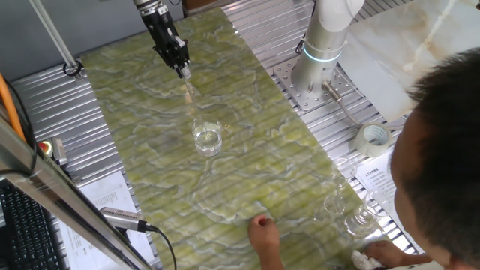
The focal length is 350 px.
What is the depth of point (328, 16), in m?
0.96
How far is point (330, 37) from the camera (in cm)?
102.7
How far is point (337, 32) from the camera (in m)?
1.01
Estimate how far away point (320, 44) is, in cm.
106.0
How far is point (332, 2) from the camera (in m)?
0.92
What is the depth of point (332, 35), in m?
1.02
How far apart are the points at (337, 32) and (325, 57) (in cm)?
10.3
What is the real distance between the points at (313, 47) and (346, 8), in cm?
17.7
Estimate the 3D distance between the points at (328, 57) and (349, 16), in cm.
16.6
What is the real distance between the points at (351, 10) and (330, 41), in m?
0.12
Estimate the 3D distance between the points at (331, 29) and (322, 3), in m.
0.10
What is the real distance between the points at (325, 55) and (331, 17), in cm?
15.5
